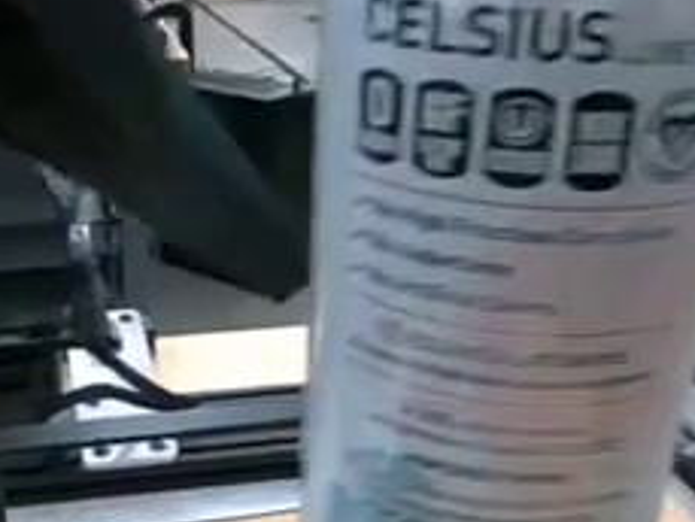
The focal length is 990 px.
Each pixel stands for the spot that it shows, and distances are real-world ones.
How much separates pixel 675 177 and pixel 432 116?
0.030 metres

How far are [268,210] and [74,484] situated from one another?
37.1 centimetres

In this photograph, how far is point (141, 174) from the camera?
17.1 centimetres

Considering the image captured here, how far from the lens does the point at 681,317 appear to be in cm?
13.4

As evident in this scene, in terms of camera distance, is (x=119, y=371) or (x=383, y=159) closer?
(x=383, y=159)

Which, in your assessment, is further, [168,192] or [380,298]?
[168,192]

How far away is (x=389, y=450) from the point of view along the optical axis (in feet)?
0.457

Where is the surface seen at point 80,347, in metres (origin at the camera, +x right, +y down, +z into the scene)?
(-0.137, 0.044, 0.495)

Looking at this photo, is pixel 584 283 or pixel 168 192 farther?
pixel 168 192

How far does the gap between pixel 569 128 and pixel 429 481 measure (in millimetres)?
52

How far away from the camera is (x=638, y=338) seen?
0.428 feet

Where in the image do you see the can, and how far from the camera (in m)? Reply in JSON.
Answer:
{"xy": [523, 383], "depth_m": 0.129}

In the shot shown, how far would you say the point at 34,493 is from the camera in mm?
491

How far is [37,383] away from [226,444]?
105mm

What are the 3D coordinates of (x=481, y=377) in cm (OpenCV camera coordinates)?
(1.7, 1.5, 13.0)

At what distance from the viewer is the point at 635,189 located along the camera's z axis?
12.0 centimetres

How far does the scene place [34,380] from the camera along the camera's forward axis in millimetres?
497

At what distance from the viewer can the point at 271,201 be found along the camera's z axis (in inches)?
6.69
